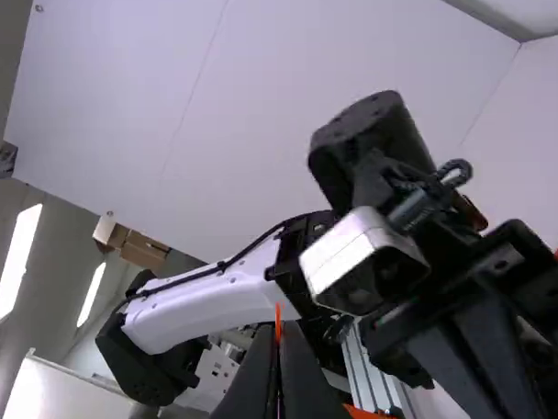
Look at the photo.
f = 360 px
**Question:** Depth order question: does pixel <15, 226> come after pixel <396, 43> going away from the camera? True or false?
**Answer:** true

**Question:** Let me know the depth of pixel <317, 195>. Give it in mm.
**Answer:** approximately 871 millimetres

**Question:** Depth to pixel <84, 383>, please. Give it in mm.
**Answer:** approximately 3541 millimetres

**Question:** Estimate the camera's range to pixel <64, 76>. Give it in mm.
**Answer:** approximately 789 millimetres

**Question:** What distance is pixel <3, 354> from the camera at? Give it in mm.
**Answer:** approximately 3307 millimetres

